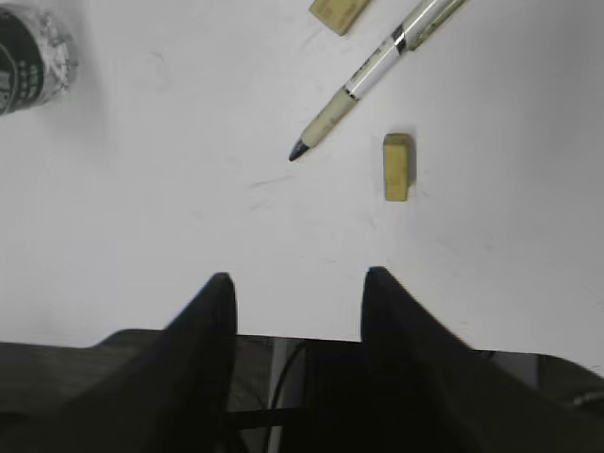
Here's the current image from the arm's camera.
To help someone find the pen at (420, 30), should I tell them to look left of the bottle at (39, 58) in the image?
No
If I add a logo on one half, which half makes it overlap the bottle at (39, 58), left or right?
Left
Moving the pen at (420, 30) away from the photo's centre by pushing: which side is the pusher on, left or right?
Left
